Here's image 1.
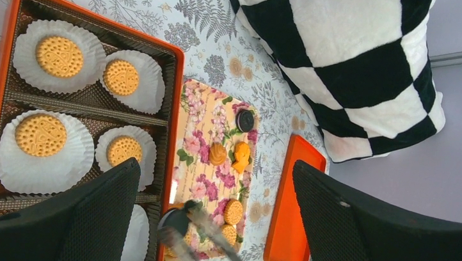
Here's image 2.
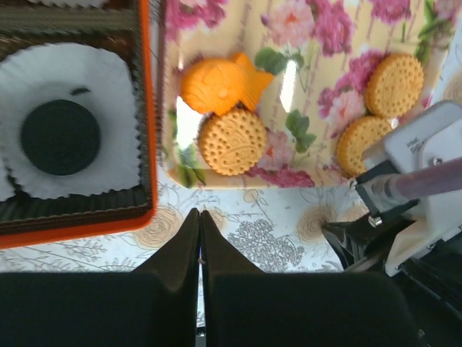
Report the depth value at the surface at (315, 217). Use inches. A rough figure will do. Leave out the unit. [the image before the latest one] 5
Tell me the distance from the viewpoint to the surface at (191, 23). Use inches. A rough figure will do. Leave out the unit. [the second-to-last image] 19
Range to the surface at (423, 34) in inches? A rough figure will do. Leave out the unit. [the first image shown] 21
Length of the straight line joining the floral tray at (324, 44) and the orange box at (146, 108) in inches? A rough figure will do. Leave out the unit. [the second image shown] 6
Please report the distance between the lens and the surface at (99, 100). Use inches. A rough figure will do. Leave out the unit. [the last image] 7
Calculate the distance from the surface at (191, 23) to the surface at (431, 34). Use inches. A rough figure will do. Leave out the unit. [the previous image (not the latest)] 27
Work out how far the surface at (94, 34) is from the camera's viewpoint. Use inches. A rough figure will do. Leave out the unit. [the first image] 13
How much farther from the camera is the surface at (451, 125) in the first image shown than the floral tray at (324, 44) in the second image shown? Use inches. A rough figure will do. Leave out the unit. 22
